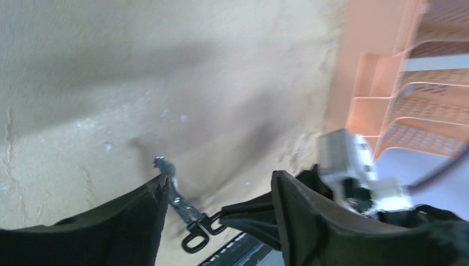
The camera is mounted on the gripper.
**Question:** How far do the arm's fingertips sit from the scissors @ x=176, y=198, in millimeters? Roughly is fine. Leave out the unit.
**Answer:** 119

